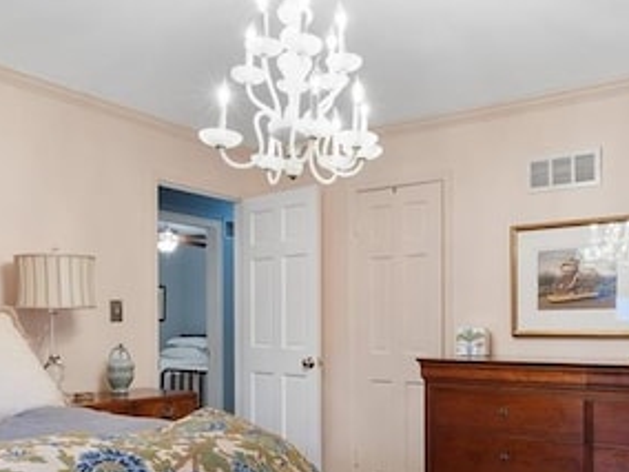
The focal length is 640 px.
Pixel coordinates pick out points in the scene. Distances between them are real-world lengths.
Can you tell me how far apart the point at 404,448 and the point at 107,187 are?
92.9 inches

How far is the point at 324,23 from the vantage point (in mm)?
2837

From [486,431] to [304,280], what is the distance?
1619 mm

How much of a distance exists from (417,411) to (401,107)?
1.82 meters

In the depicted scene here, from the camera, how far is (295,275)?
423cm

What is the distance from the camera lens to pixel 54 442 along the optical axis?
1.41 metres

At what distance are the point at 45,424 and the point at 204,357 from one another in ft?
14.9

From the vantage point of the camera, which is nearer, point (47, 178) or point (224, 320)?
point (47, 178)

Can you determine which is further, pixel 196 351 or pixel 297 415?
pixel 196 351

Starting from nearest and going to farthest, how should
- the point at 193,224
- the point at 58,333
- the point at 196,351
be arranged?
the point at 58,333 < the point at 193,224 < the point at 196,351

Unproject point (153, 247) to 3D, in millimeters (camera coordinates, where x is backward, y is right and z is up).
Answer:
(-4066, -975, -94)

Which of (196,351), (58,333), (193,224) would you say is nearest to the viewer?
(58,333)

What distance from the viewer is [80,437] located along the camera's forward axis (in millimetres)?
1493

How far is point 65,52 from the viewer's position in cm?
322

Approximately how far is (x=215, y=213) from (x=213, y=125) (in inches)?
46.2

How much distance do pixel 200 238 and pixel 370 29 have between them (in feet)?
15.7

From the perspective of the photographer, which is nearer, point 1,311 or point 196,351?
point 1,311

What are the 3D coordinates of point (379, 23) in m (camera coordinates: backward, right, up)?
(-2.82, 0.29, 0.87)

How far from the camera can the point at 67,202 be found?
12.0ft

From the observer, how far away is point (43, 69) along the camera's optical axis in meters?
3.44

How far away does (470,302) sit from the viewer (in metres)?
3.70

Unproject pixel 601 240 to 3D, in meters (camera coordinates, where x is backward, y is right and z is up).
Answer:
(-3.29, 1.53, -0.03)

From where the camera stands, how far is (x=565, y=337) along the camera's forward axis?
3.32 metres
